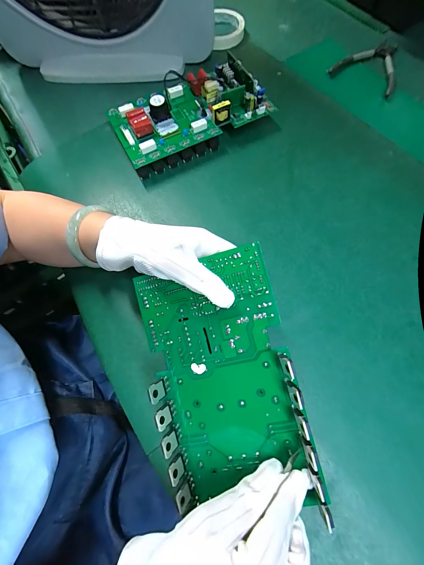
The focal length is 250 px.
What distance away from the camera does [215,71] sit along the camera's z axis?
391mm

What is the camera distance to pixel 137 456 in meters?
0.343

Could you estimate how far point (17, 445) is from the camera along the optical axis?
234 mm

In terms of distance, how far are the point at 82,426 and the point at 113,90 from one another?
0.536 meters

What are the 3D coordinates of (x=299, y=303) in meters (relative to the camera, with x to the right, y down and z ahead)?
(0.108, 0.026, 0.306)

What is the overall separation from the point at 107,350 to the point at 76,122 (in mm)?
379

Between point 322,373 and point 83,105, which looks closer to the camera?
point 322,373

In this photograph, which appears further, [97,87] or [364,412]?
[97,87]

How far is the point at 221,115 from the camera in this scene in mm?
352

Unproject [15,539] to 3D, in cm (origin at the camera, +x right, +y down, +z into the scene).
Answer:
(-16.0, 20.9, 20.2)

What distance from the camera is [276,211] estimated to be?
347 millimetres

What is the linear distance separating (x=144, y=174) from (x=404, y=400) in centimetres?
42.3

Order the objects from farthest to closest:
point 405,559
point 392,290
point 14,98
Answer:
point 14,98 → point 392,290 → point 405,559

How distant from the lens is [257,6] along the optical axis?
0.575m

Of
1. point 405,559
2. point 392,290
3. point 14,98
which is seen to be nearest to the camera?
point 405,559

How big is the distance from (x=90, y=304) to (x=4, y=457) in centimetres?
16.2

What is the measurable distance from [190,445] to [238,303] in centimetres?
14.2

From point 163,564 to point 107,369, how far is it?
0.565 ft

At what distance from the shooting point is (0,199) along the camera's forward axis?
0.954ft

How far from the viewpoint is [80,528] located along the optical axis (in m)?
0.305

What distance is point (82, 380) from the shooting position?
348 millimetres

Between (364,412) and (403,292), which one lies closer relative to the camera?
(364,412)

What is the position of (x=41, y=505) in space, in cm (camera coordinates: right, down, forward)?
(-15.6, 20.3, 22.6)
